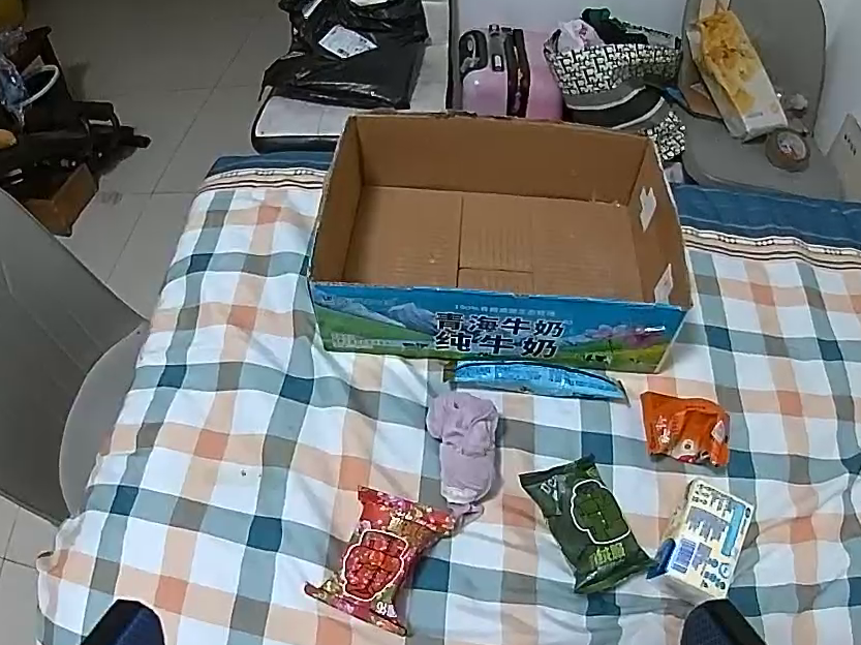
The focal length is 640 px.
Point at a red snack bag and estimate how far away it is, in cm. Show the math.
Location: (378, 561)
Edges: (351, 616), (411, 501)
Size in the image = sqrt((411 - 351)^2 + (616 - 501)^2) = 130 px
True size: about 10.4 cm
Distance from the camera = focal length * true size / size in the image = 640 * 10.4 / 130 = 51.2 cm
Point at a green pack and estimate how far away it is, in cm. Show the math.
Location: (585, 525)
Edges: (554, 539), (619, 505)
Size in the image = sqrt((619 - 554)^2 + (539 - 505)^2) = 73 px
True size: about 6.0 cm
Distance from the camera = focal length * true size / size in the image = 640 * 6.0 / 73 = 52.6 cm
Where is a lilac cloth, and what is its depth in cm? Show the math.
Location: (466, 446)
Edges: (459, 517), (464, 392)
Size in the image = sqrt((464 - 459)^2 + (517 - 392)^2) = 125 px
True size: about 10.6 cm
Distance from the camera = focal length * true size / size in the image = 640 * 10.6 / 125 = 54.3 cm
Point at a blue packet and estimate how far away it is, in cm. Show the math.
Location: (539, 378)
Edges: (448, 371), (622, 387)
Size in the image = sqrt((622 - 448)^2 + (387 - 371)^2) = 175 px
True size: about 16.5 cm
Distance from the camera = focal length * true size / size in the image = 640 * 16.5 / 175 = 60.3 cm
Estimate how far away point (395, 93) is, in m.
1.25
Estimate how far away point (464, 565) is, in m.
0.50
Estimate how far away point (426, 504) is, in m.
0.51
